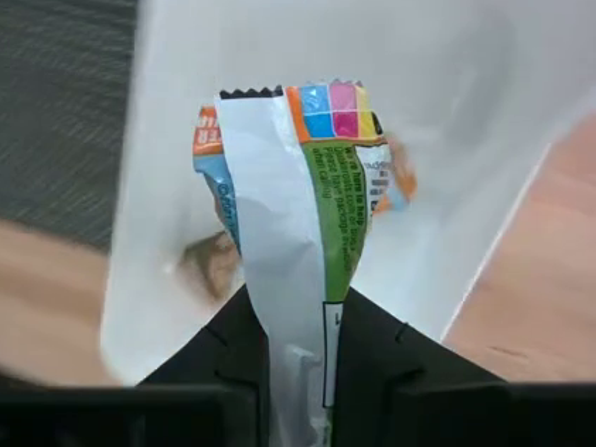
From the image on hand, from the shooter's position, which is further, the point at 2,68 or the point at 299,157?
the point at 2,68

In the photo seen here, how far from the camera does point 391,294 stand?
0.777 feet

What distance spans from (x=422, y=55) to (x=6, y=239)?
26.7 centimetres

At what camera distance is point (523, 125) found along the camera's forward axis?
0.175 m

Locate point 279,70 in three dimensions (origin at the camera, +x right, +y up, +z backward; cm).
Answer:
(-0.9, 7.1, -21.2)

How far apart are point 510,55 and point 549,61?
1.20 inches

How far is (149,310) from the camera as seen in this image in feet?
0.695

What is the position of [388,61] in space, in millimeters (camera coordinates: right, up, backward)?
(39, 71, -204)

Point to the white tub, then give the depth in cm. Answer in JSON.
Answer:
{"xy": [486, 174], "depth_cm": 19.4}

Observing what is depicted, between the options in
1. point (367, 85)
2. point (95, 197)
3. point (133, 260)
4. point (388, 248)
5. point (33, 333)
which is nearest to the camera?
point (133, 260)

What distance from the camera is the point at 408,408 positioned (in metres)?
0.059

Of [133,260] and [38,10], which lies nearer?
[133,260]

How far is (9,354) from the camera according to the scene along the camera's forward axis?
12.81 inches

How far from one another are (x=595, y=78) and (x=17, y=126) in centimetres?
26.7

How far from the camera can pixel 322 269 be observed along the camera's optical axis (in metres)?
0.075

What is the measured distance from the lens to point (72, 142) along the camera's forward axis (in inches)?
9.68

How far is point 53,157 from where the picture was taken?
0.252m

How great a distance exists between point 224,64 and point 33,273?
0.195 metres

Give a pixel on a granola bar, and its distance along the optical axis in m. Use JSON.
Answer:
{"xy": [293, 187], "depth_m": 0.074}
